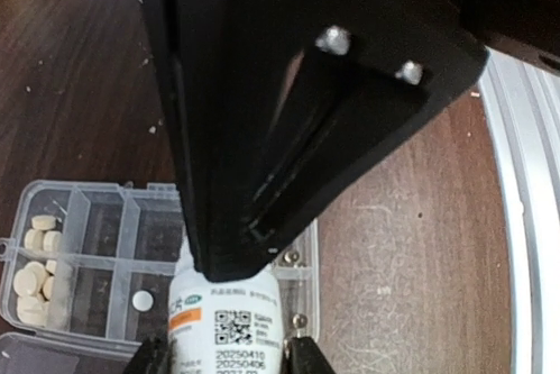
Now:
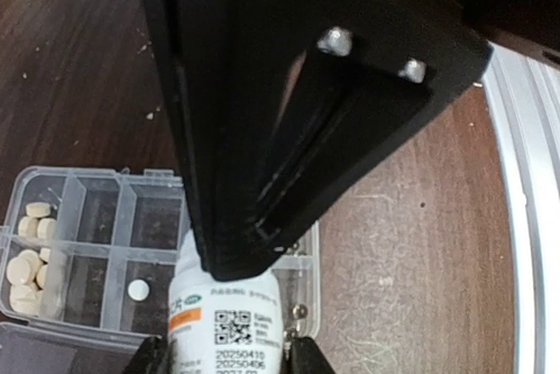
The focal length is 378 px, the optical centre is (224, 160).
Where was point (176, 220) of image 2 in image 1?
[179, 232]
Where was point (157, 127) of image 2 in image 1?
[160, 141]
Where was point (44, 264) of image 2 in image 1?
[50, 276]
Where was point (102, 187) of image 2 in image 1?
[106, 200]
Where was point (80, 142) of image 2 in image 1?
[84, 155]
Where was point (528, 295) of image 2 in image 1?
[524, 303]
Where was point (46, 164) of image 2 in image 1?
[51, 178]
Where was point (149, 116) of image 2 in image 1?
[152, 129]
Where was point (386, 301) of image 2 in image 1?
[384, 310]
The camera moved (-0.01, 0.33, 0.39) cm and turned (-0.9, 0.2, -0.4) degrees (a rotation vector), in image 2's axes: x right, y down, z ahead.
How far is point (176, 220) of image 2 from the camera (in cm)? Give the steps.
In image 1: (179, 232)
Lens distortion: small
With the camera's turn undone = (179, 232) rotated by (0.9, -0.2, 0.4) degrees = (177, 226)
Shift in y = 226 − 220 = 6 px, too small to triangulate
Depth ≈ 15.6 cm
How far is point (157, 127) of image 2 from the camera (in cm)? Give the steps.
In image 1: (160, 141)
Lens distortion: small
With the camera's turn undone = (160, 141) rotated by (0.9, -0.2, 0.4) degrees = (159, 135)
Shift in y = 135 − 127 = 8 px, too small to triangulate
Depth ≈ 18.0 cm
